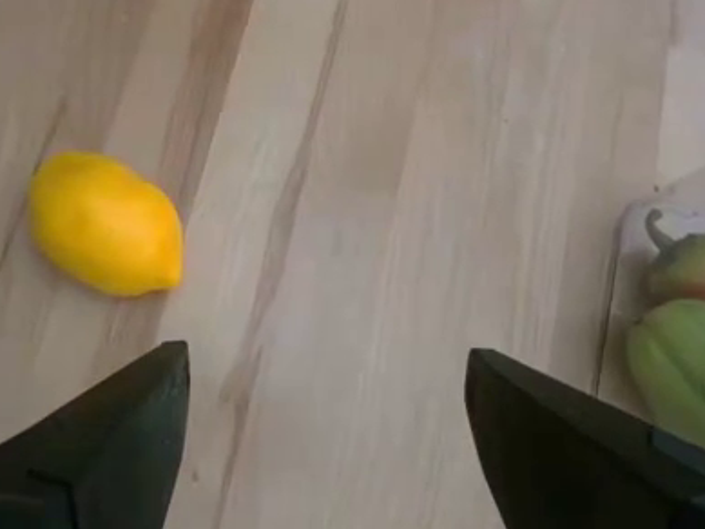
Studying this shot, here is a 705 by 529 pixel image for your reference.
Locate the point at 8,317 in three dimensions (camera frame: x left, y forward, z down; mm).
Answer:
(147, 234, 23)

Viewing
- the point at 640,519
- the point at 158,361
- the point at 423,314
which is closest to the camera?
the point at 640,519

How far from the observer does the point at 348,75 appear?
0.302 meters

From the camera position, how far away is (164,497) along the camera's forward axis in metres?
0.087

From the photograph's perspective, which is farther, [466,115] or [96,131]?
[466,115]

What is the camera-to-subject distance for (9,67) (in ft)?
0.831

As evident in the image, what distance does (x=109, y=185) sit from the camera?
0.214 m

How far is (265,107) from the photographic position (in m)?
0.285

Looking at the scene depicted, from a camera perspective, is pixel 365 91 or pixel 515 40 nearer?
pixel 365 91

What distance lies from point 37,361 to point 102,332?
0.096ft

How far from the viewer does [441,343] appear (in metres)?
0.289

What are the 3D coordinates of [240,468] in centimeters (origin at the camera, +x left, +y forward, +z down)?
(4.9, 25.1, 8.9)

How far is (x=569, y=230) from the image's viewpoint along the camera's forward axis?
1.056 feet

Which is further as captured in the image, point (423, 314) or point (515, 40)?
point (515, 40)

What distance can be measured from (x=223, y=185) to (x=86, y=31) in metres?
0.100

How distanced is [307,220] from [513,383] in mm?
197

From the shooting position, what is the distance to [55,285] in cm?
24.2

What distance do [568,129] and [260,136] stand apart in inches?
6.65

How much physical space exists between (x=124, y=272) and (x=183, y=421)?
0.136 meters

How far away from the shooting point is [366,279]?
0.932ft

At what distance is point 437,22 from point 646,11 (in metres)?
0.134

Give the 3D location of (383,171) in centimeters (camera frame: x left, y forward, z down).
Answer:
(-1.4, 29.7, -4.6)

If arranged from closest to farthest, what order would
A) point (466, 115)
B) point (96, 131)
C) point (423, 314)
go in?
point (96, 131)
point (423, 314)
point (466, 115)
